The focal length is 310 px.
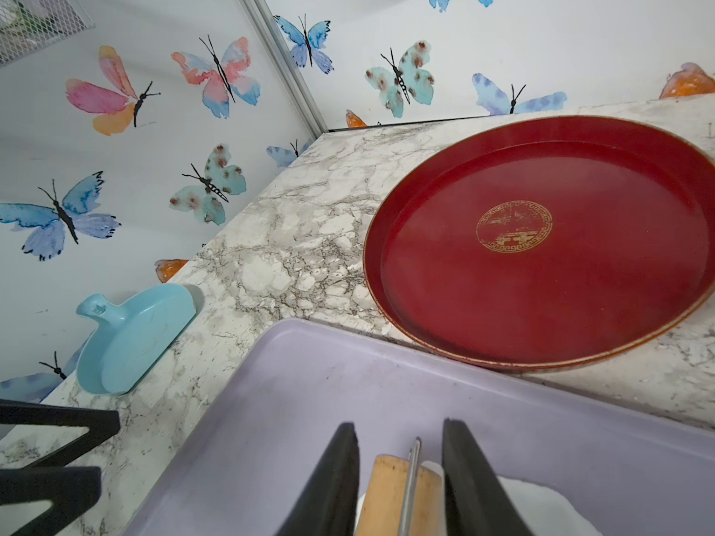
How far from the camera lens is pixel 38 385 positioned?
0.525 m

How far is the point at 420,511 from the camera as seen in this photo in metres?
0.142

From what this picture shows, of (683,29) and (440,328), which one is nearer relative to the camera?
(440,328)

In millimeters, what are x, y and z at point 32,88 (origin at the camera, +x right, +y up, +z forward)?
(-436, 227, 477)

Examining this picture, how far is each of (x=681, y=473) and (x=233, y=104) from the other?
0.759 metres

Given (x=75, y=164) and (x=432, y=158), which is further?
(x=75, y=164)

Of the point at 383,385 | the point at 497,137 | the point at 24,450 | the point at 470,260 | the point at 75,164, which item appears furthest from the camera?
the point at 75,164

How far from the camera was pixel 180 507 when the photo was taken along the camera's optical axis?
10.38 inches

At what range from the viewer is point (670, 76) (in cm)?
31.9

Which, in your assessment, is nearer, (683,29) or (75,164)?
(683,29)

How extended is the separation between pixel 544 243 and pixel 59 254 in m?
0.660

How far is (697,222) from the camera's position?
0.211 metres

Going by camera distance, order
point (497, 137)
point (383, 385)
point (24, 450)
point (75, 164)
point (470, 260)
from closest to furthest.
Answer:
point (383, 385), point (470, 260), point (497, 137), point (24, 450), point (75, 164)

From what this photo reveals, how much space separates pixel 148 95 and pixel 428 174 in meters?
0.490

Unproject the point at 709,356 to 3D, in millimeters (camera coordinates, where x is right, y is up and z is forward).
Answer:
(211, -50, 164)

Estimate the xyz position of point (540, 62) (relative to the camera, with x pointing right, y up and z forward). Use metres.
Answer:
(0.250, 0.262, 0.397)

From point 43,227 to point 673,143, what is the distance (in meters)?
0.770

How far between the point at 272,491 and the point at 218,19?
70.8 centimetres

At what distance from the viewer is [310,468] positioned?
23.4cm

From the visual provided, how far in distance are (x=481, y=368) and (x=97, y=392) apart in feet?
1.455

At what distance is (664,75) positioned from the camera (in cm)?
32.2

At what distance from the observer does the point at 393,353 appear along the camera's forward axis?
260 mm

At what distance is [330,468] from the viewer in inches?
2.99
